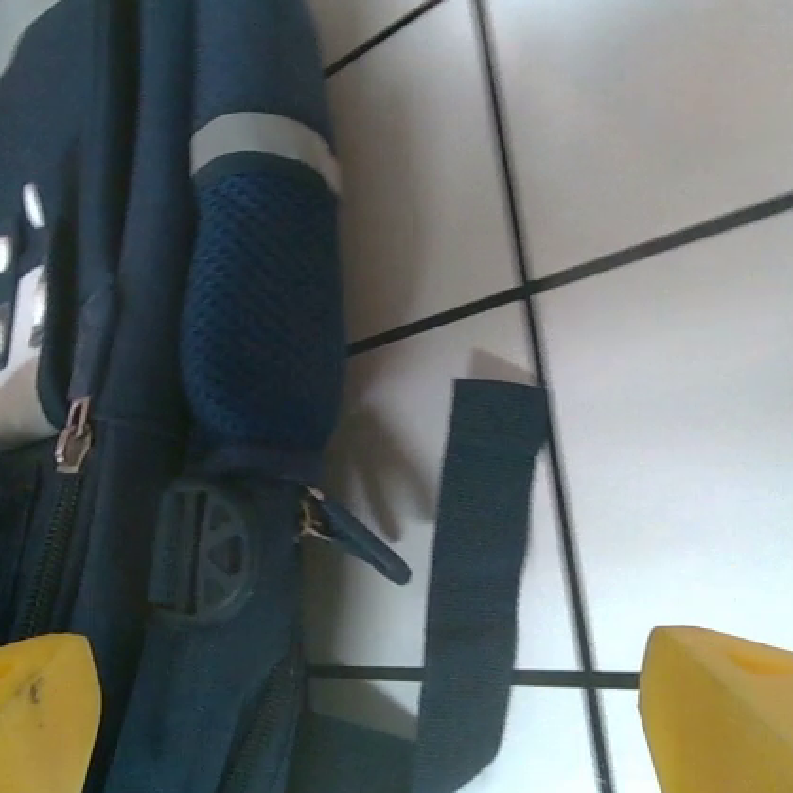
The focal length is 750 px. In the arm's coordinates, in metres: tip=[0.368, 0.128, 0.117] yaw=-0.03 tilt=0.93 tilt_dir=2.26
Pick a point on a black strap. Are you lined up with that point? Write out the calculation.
Black strap: at (474, 559)
Spot straight below the gripper: (673, 603)
Gap right in the picture ≈ -0.048 m
Gap up in the picture ≈ 0.011 m
Picture right, in the arm's axes = (cos(yaw), sin(yaw)) = (cos(-0.03), sin(-0.03)) = (1.000, -0.030)
Picture up, in the arm's axes = (-sin(yaw), cos(yaw)) = (0.030, 1.000)
Move = gap right × picture right + gap up × picture up = -0.048 × (1.000, -0.030) + 0.011 × (0.030, 1.000) = (-0.048, 0.012) m
Target = tip + move = (0.368, 0.128) + (-0.048, 0.012) = (0.320, 0.140) m
Distance to move = √((-0.048)² + 0.012²) = 0.049 m
Lined up (within 0.02 m)? 0.049 ≥ 0.02, so no
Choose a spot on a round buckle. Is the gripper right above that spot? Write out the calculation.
Round buckle: at (209, 547)
Spot straight below the gripper: (673, 603)
Gap right in the picture ≈ -0.083 m
Gap up in the picture ≈ 0.015 m
Picture right, in the arm's axes = (cos(yaw), sin(yaw)) = (cos(-0.03), sin(-0.03)) = (1.000, -0.030)
Picture up, in the arm's axes = (-sin(yaw), cos(yaw)) = (0.030, 1.000)
Move = gap right × picture right + gap up × picture up = -0.083 × (1.000, -0.030) + 0.015 × (0.030, 1.000) = (-0.083, 0.017) m
Target = tip + move = (0.368, 0.128) + (-0.083, 0.017) = (0.285, 0.145) m
Distance to move = √((-0.083)² + 0.017²) = 0.085 m
Lined up (within 0.02 m)? 0.085 ≥ 0.02, so no
